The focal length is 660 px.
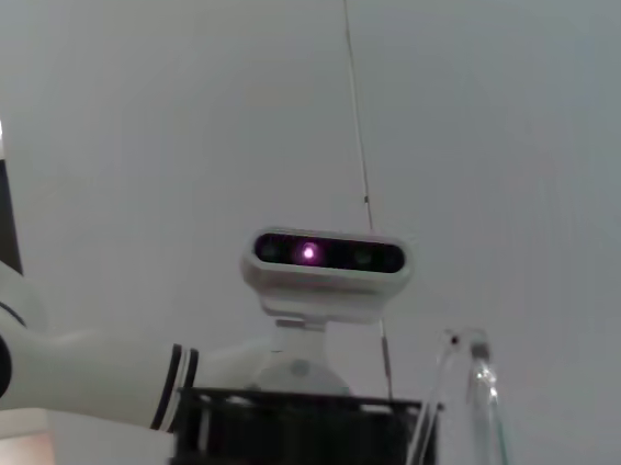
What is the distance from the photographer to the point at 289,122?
2.396ft

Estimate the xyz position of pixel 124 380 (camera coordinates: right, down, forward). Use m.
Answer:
(-0.108, 0.086, 0.391)

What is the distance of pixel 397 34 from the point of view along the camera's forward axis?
712 mm

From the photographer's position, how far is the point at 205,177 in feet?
2.44

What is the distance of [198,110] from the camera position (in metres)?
0.73

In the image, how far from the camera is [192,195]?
0.74 meters

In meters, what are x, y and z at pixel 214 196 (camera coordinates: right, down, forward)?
(-0.107, -0.040, 0.744)

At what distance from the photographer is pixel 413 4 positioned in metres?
0.71

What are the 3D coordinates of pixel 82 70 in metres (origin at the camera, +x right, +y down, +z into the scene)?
(-0.248, -0.177, 0.734)

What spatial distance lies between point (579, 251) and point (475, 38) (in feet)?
0.85

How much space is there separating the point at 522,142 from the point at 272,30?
0.30 m

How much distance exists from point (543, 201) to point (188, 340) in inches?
16.85

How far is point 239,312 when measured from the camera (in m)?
0.76

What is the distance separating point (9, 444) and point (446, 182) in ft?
7.47

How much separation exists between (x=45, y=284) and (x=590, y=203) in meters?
0.61

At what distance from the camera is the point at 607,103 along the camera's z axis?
71.2 centimetres

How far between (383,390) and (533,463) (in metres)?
0.19

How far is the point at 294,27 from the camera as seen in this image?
2.349 feet
